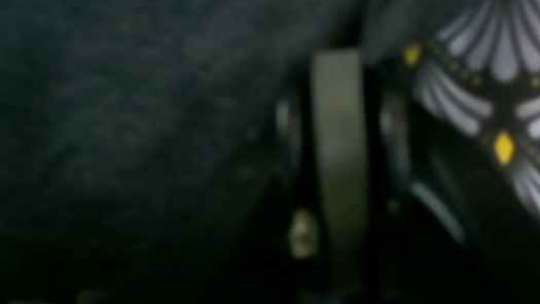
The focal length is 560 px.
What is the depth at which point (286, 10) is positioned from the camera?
4.32 inches

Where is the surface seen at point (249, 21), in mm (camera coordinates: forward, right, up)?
(112, -3, 26)

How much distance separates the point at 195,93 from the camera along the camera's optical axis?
0.12m

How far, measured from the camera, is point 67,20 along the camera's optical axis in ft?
0.41

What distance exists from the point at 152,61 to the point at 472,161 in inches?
2.66

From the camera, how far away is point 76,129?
0.12 m

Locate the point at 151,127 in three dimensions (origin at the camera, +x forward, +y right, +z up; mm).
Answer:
(117, -23, 5)

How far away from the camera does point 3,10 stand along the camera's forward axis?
0.13 metres

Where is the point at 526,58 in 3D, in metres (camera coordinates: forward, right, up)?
(0.105, 0.051, 0.019)

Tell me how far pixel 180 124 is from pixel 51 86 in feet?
0.10

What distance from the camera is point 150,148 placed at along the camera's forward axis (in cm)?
11.8

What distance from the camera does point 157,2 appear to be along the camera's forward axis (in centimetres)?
11.8

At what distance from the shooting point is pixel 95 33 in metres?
0.12

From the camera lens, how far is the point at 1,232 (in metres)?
0.13
